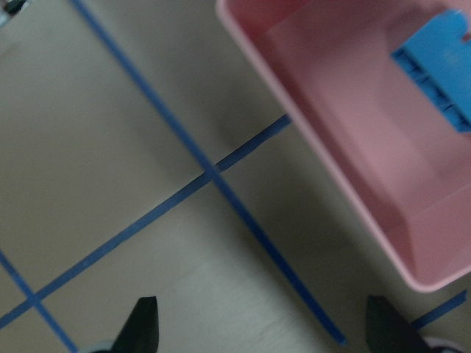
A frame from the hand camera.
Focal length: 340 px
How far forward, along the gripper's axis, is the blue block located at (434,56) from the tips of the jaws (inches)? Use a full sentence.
In the gripper's forward direction, the gap from the tips to the blue block located at (434,56) measures 5.3 in.
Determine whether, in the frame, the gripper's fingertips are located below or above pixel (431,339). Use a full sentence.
The gripper's fingertips appear above pixel (431,339) in the frame.
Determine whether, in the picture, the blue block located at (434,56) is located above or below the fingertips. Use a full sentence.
The blue block located at (434,56) appears above the fingertips in the picture.
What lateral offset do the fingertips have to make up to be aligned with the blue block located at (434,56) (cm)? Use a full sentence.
The lateral move that lines the hand up with the blue block located at (434,56) is 14.7 cm to the right.
